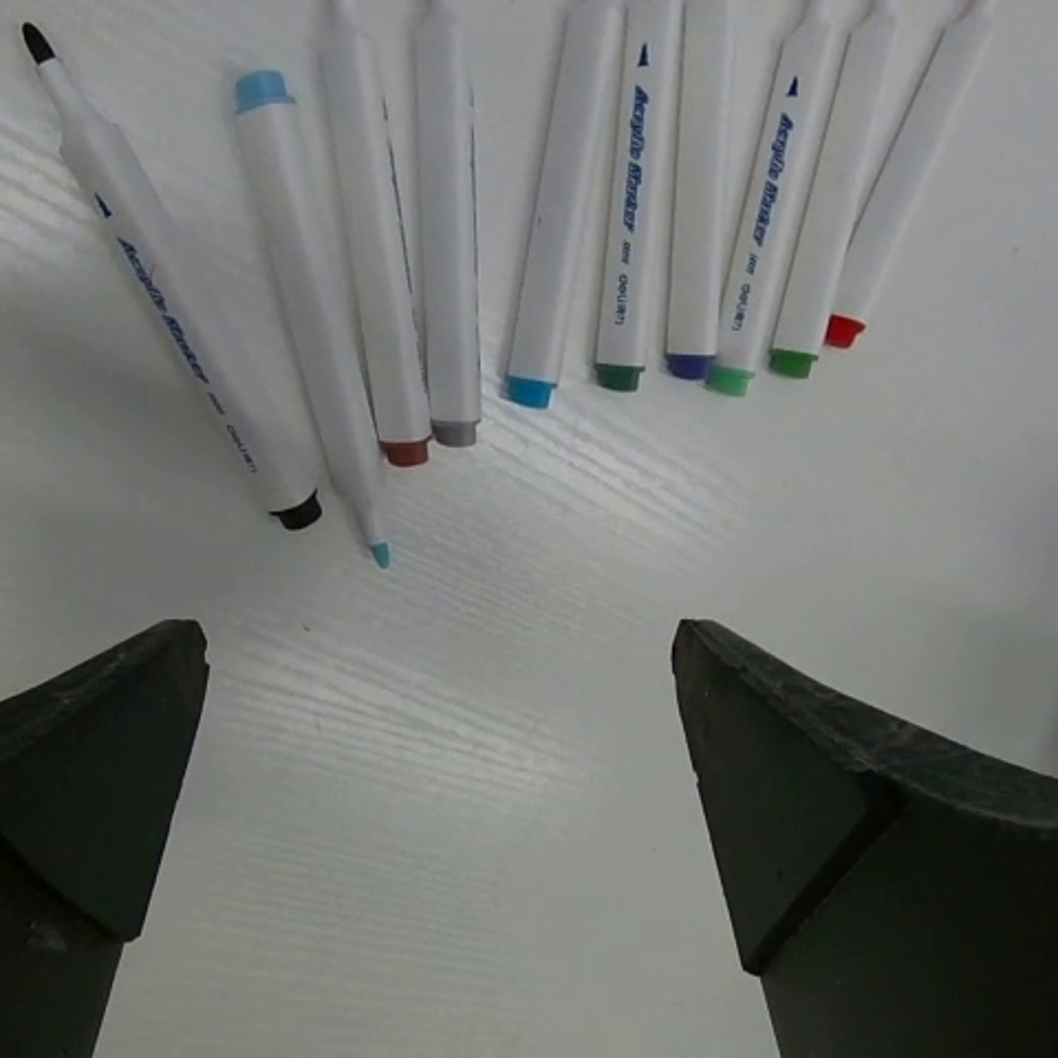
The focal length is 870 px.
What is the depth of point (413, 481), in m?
0.216
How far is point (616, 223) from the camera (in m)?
0.214
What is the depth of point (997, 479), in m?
0.294
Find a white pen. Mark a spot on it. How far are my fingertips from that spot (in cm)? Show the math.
Where the fingertips would meet: at (437, 636), depth ≈ 14.9 cm
White pen: at (109, 175), depth ≈ 17.2 cm
Ahead = object depth − fingertip depth = 17.2 − 14.9 = 2.3 cm
Right of the fingertips ≈ -6.7 cm
Down from the fingertips ≈ -9.0 cm
Total distance = √(ahead² + right² + down²) = √(2.3² + (-6.7)² + (-9.0)²) = 11.5 cm
